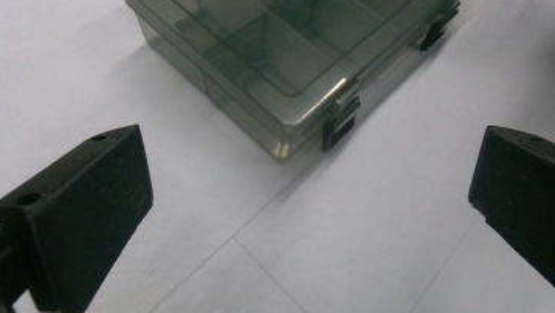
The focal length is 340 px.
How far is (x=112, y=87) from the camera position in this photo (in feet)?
0.69

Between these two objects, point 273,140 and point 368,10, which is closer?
point 273,140

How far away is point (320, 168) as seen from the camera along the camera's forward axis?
0.654 feet

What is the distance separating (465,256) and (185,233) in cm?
15.6

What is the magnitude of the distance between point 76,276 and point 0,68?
0.20 meters

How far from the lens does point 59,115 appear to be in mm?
198

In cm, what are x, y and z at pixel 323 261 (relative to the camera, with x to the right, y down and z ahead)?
(2.4, 5.5, 17.5)

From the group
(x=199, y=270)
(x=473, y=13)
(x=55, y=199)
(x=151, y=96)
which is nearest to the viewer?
(x=55, y=199)

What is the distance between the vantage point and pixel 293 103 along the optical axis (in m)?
0.16

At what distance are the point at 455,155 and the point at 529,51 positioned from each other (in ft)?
0.43

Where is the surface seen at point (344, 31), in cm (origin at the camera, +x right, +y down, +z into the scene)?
(4.4, -8.2, 22.1)

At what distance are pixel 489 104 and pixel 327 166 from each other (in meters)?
0.13

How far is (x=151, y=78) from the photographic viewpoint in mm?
216

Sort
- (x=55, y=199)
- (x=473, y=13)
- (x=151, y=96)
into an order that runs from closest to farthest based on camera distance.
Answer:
(x=55, y=199) → (x=151, y=96) → (x=473, y=13)

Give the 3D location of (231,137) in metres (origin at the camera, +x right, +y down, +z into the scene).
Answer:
(-0.027, -0.011, 0.203)

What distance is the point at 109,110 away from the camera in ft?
0.67

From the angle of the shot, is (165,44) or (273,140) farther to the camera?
(165,44)

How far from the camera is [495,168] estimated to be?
3.26 inches

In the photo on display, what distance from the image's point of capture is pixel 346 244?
0.593 feet

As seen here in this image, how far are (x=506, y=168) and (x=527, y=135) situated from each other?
10 mm

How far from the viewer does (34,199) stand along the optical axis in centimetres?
6.2

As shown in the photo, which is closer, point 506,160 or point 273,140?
point 506,160

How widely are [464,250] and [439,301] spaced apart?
34 mm
